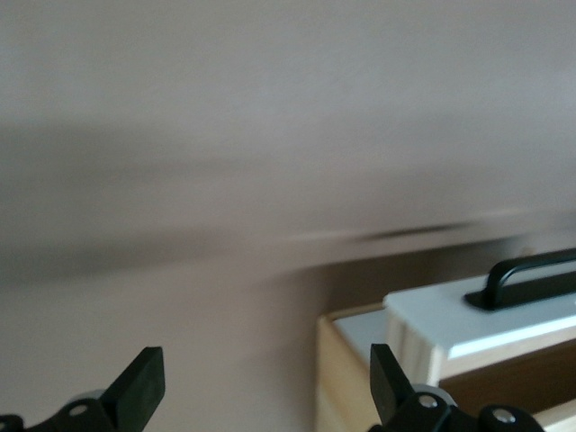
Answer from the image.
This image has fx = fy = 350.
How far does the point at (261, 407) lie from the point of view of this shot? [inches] 17.5 inches
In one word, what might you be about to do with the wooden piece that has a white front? Opening
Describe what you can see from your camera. Your two black gripper fingers show at the bottom of the view, in front of a plain, greyish-beige surface with blurry shadows. At the lower right is a light wooden box-like piece with a white panel that has a black handle on it.
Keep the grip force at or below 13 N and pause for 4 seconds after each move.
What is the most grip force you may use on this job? 13 N
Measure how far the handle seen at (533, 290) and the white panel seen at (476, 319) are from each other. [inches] 2.6 inches
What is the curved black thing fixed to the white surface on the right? A handle
